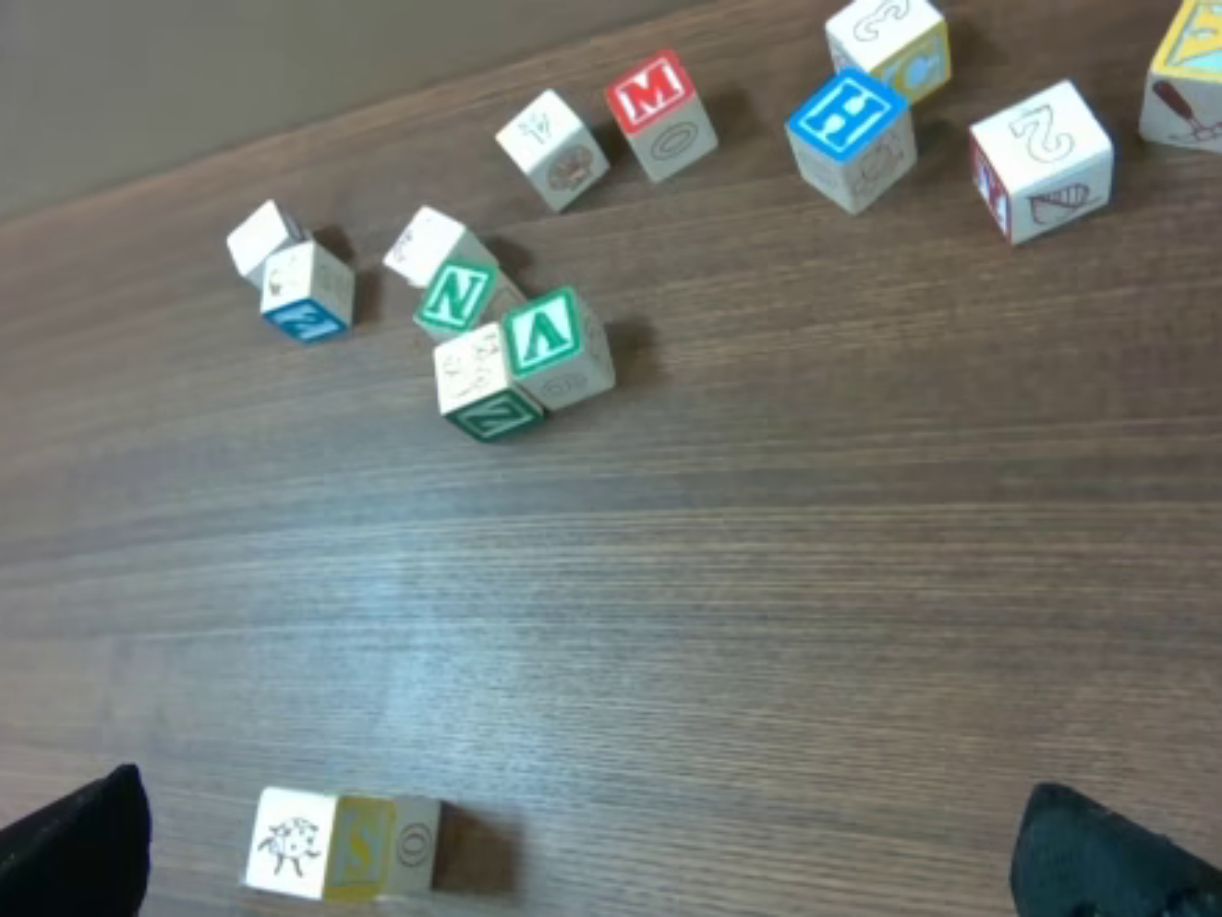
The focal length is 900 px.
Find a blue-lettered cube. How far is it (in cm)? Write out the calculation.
Pixel: (852, 137)
Opposite edges: (815, 97), (892, 181)
Size in pixels = √((892 - 815)² + (181 - 97)²) = 114 px
Actual size ≈ 4.0 cm
Depth = focal length · actual size / size in pixels = 900 · 4.0 / 114 = 31.6 cm
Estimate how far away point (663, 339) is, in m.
0.34
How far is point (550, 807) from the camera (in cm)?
30.1
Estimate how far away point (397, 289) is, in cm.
41.4
